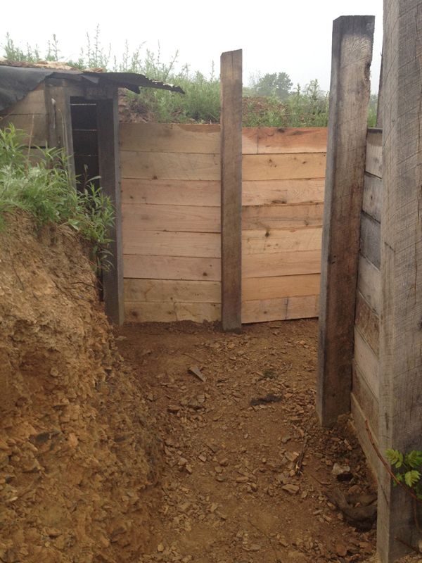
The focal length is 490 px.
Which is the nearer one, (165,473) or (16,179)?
(16,179)

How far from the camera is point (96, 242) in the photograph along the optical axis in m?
2.98

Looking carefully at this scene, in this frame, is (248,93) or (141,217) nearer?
(141,217)

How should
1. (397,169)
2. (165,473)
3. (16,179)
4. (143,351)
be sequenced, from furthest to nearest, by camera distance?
(143,351) > (165,473) > (16,179) > (397,169)

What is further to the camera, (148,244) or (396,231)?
(148,244)

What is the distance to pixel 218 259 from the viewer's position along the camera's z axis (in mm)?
4570

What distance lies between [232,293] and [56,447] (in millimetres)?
2741

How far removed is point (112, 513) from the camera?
7.22 ft

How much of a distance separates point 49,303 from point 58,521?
0.92m

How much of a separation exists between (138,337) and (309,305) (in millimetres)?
1721

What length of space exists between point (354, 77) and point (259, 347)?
242cm

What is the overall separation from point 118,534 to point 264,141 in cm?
336

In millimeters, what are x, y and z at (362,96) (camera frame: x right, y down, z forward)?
(821, -1000, 2654)

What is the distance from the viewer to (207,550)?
2.32 meters

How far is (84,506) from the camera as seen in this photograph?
2.07 m

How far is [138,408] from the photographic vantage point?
110 inches

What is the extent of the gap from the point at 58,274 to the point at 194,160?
2.25 meters

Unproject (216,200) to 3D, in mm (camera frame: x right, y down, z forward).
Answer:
(54, -737, 4445)

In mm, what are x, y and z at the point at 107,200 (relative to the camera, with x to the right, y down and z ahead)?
(-691, -541, 3264)

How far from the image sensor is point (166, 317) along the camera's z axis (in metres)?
4.73

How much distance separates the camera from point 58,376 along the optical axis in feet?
7.06

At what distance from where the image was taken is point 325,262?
9.44ft

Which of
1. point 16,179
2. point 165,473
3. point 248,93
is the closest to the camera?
point 16,179
